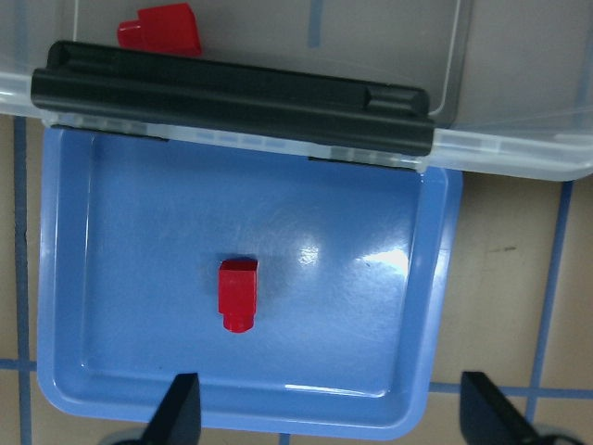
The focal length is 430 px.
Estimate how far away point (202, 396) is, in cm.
38.6
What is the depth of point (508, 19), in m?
0.356
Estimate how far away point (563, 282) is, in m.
0.399
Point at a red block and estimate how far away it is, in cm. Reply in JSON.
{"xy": [237, 273], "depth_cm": 35.0}
